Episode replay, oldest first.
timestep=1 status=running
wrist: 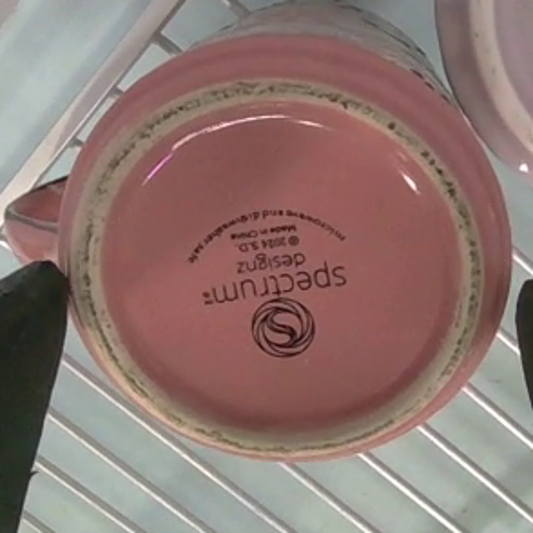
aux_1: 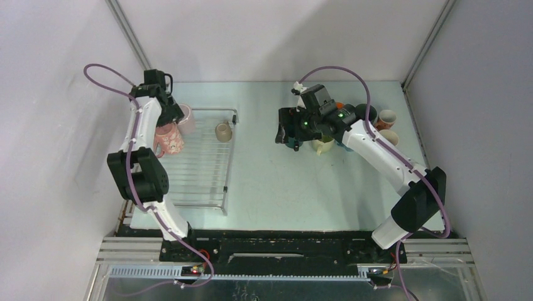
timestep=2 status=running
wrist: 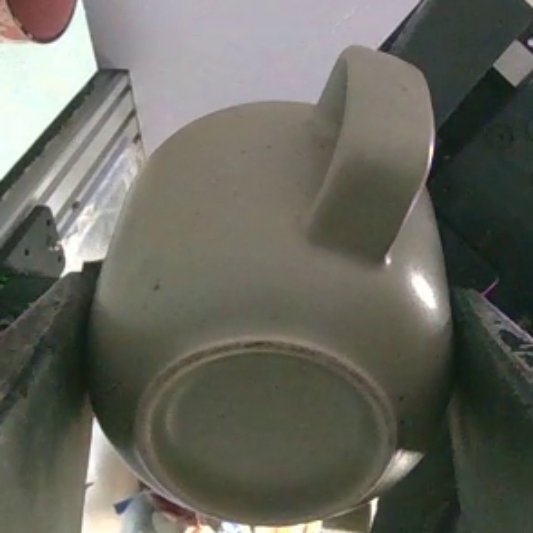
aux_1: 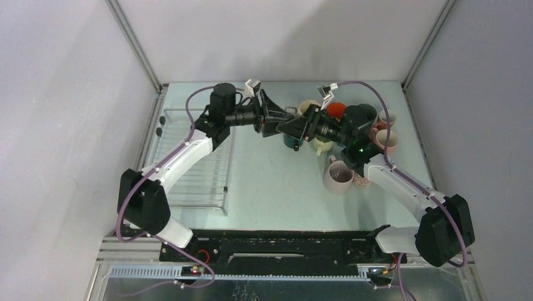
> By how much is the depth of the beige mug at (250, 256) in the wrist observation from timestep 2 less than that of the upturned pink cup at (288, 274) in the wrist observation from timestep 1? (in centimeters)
3.2 cm
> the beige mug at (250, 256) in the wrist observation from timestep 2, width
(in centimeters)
around 5.3 cm
